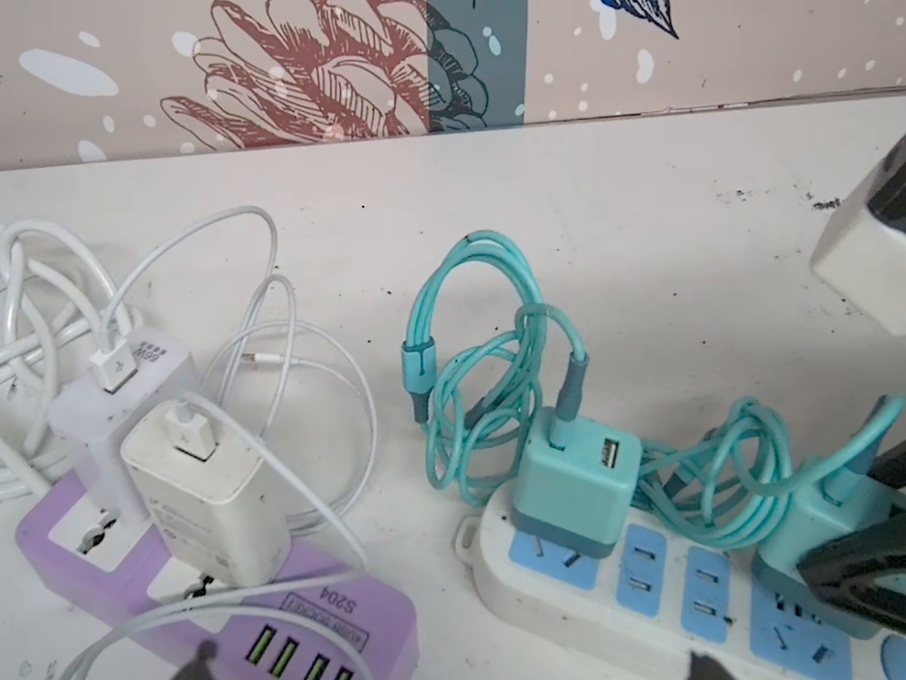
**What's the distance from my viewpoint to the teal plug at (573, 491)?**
Looks like 8.9 in.

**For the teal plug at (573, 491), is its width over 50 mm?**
No.

